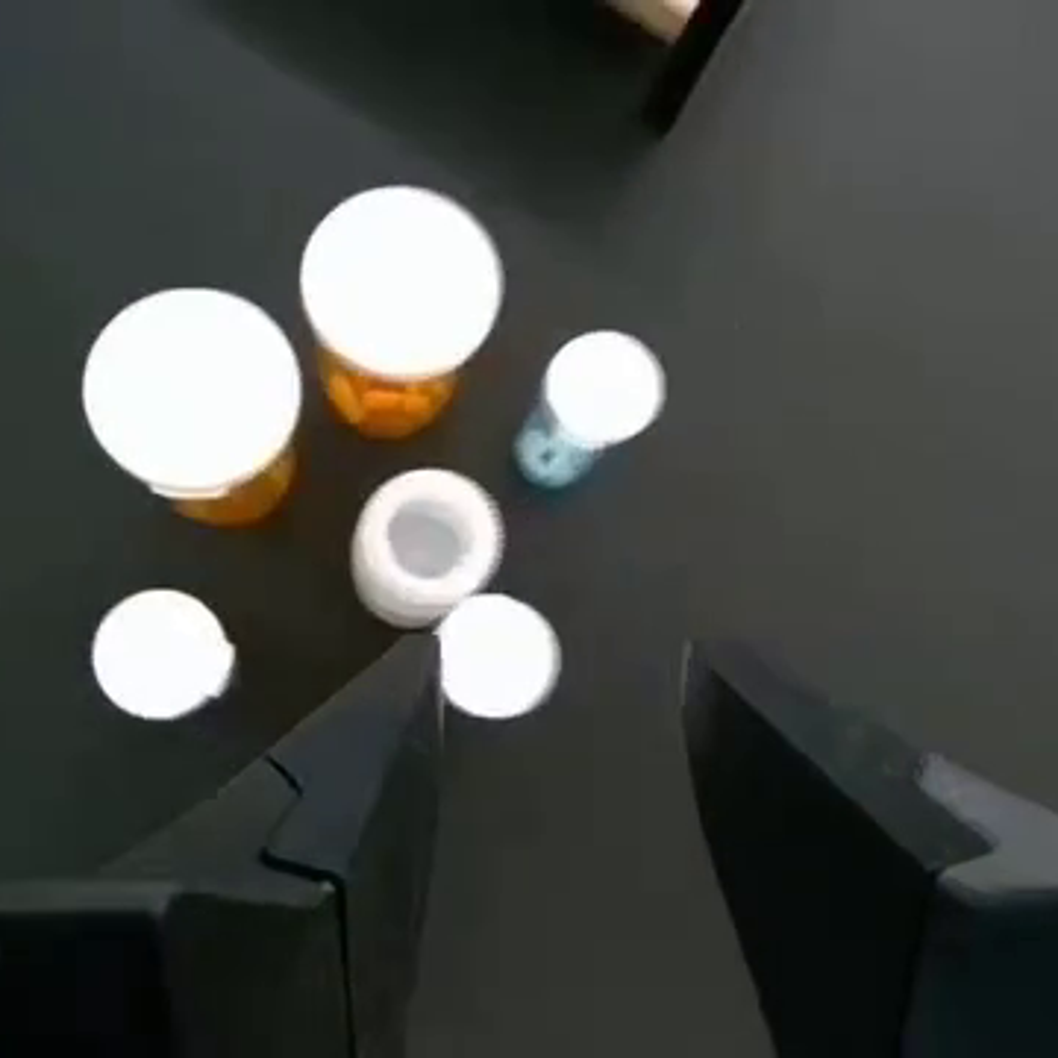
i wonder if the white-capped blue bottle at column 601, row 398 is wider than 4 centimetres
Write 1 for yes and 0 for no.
0

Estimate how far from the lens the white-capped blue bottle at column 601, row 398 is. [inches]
~8.9 inches

